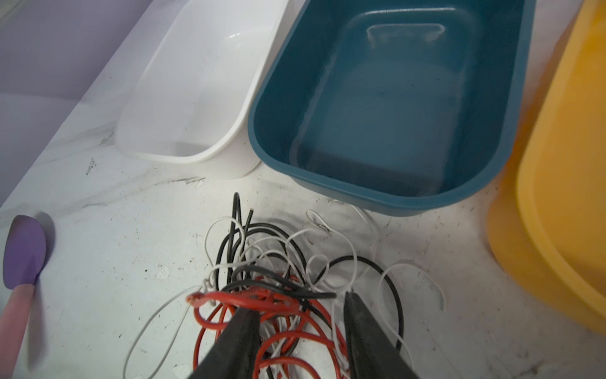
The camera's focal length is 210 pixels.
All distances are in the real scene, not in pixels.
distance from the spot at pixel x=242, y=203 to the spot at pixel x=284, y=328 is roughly 11.2 cm
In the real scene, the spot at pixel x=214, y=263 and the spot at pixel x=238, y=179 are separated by 8.3 cm, point to point.
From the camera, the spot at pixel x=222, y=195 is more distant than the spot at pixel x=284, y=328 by 7.1 cm.
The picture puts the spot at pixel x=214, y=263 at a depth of 20.3 cm.
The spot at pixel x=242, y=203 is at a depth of 21.9 cm.
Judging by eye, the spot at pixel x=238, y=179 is 23.2 cm from the camera.
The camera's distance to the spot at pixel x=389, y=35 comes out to 23.5 cm.
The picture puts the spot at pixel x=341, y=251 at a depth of 17.3 cm.
